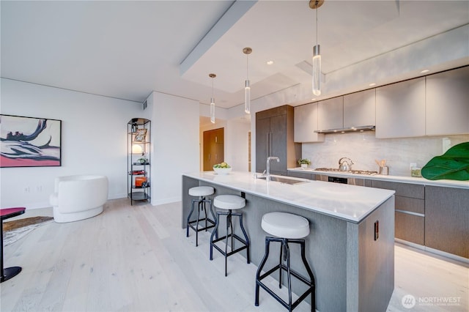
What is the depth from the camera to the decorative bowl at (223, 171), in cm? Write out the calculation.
Opposite edges: (213, 169), (231, 169)
True size across the view: about 28.1 cm
Size in pixels = 231 - 213 = 18 px
Focal length: about 180 px
Distance from the camera = focal length * true size / size in pixels = 180 * 28.1 / 18 = 281.0 cm
